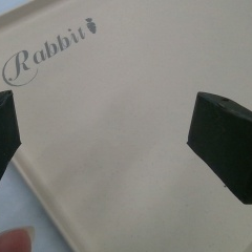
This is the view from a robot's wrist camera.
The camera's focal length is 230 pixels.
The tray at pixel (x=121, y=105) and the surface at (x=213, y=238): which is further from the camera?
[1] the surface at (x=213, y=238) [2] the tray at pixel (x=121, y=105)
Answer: [2]
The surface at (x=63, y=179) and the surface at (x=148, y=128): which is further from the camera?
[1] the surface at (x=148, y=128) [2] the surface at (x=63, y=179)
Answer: [1]
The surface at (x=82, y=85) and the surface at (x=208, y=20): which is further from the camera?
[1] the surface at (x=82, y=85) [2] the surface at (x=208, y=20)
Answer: [2]
